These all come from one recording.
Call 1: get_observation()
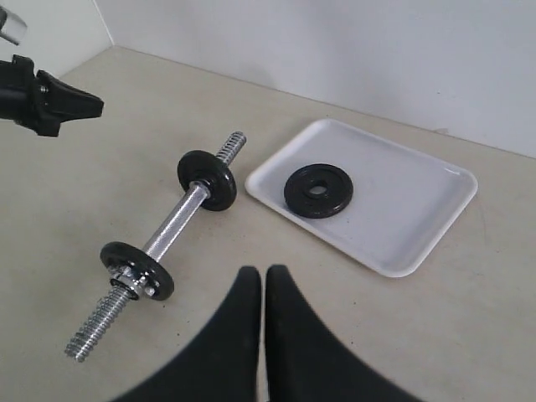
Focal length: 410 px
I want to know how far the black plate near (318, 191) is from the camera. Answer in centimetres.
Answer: The distance between the lens and the black plate near (318, 191) is 56.6 centimetres.
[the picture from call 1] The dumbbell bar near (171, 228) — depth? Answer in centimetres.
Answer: From the lens, the dumbbell bar near (171, 228) is about 49.4 centimetres away.
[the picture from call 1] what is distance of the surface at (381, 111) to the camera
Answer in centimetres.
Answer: The range from the camera to the surface at (381, 111) is 65.8 centimetres.
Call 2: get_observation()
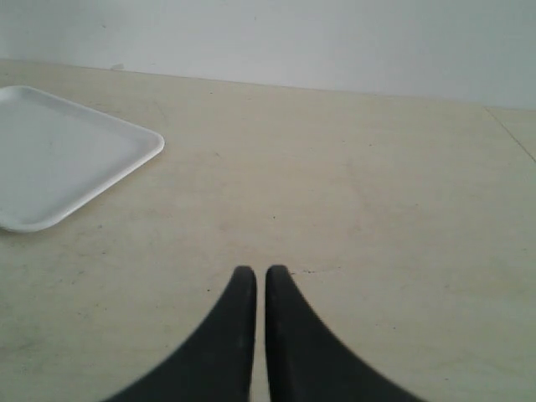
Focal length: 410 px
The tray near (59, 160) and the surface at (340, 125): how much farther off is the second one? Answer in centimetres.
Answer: The camera's distance to the surface at (340, 125) is greater than its distance to the tray near (59, 160) by 12.9 centimetres.
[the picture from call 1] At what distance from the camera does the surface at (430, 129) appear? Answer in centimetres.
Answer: Along the camera's viewing axis, the surface at (430, 129) is 62.4 centimetres out.
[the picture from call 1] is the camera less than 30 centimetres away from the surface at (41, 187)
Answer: no
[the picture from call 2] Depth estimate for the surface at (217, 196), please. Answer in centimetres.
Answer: The surface at (217, 196) lies at roughly 41.8 centimetres from the camera.
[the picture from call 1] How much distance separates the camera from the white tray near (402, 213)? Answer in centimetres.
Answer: Looking through the camera, the white tray near (402, 213) is about 52.0 centimetres away.
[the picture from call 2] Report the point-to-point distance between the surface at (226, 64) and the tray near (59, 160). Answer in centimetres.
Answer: Between the surface at (226, 64) and the tray near (59, 160), the distance is 30.8 centimetres.
